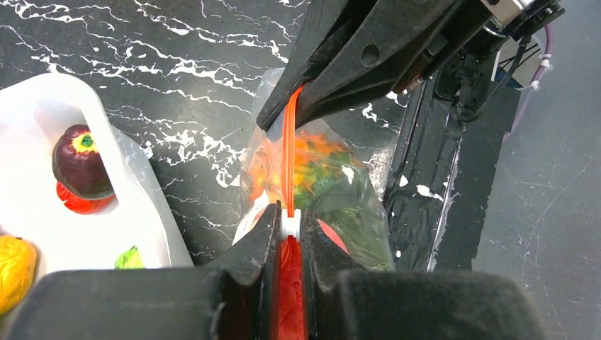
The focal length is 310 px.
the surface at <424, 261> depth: 38.7 centimetres
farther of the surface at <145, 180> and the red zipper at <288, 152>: The surface at <145, 180>
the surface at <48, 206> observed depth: 39.1 centimetres
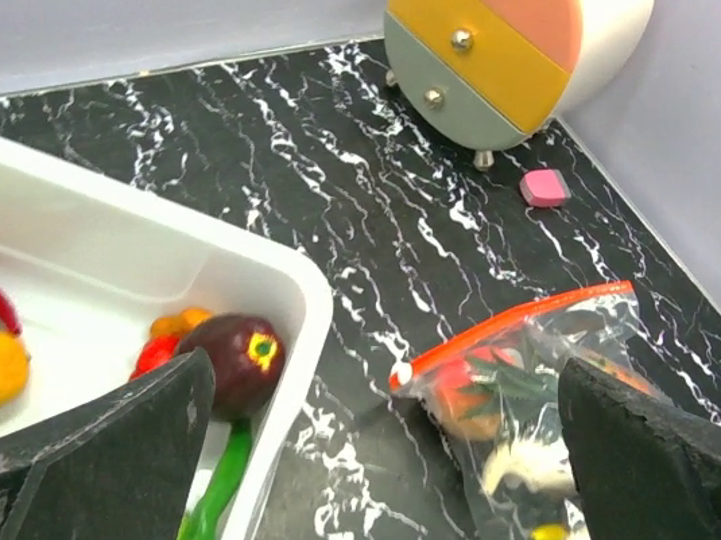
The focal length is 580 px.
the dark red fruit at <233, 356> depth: 36.7 centimetres
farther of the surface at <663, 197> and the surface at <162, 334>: The surface at <663, 197>
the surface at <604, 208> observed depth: 71.6 centimetres
